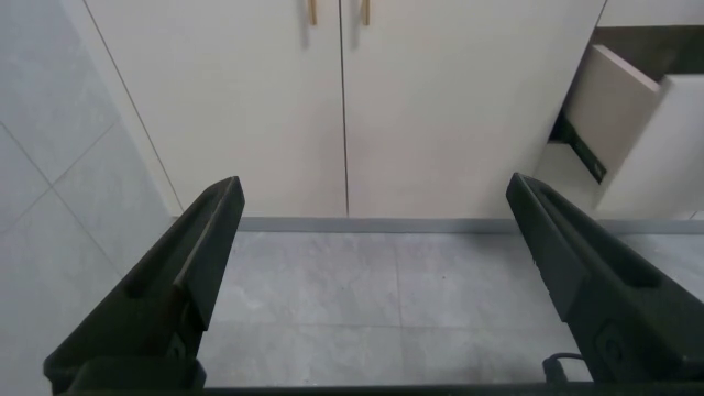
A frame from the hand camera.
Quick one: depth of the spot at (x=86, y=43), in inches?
24.4 inches

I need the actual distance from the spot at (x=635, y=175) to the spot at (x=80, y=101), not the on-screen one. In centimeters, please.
94.4 centimeters

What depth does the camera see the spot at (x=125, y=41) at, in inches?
24.3 inches

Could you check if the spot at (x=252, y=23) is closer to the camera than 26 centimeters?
No

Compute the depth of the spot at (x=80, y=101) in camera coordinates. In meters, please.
0.618 meters

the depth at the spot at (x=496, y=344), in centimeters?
79.4 centimeters

